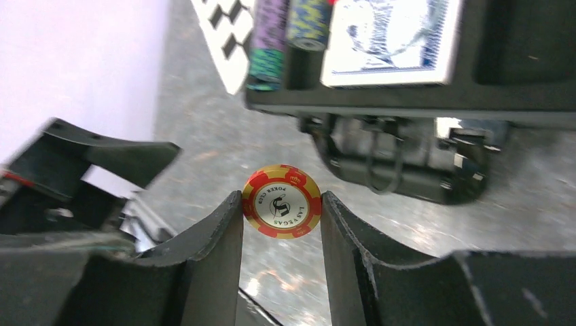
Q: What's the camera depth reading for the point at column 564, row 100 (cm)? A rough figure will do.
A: 13
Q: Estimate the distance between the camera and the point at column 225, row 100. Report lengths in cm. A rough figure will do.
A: 45
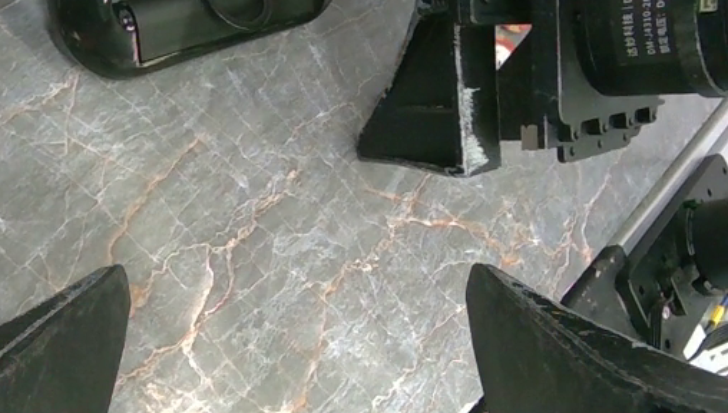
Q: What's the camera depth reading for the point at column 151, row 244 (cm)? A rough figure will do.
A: 22
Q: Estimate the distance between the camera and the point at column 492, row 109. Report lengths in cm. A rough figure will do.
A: 23
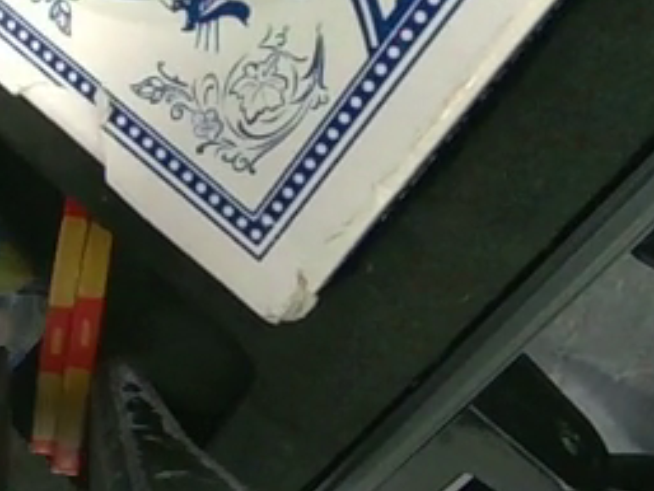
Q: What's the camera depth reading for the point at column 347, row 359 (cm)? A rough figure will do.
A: 13
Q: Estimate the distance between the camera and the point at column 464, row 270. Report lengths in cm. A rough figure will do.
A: 12
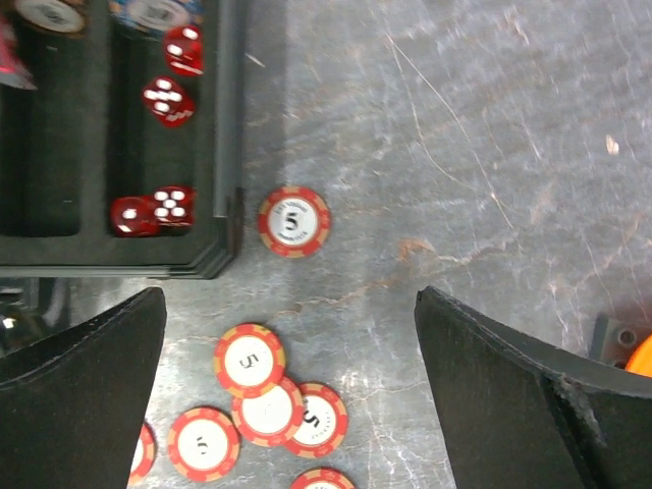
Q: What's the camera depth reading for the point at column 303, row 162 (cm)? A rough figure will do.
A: 25
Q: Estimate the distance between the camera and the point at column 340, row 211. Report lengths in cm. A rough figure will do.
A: 25
